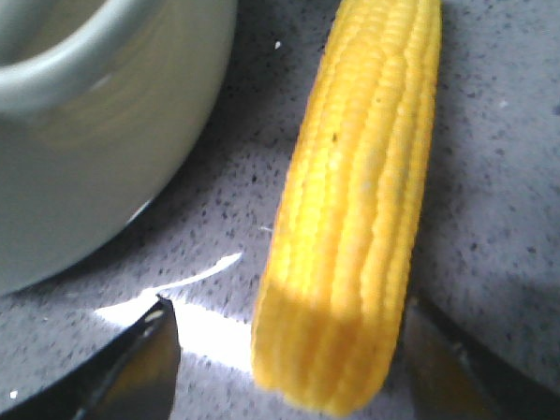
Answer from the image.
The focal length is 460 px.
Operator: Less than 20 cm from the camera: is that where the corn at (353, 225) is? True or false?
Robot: True
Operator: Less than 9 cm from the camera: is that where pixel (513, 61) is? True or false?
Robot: False
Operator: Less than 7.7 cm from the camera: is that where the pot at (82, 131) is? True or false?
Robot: False
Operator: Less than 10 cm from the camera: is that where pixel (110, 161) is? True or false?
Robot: False
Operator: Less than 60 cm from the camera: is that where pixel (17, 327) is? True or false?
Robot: True
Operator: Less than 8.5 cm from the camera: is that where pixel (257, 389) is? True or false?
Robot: False
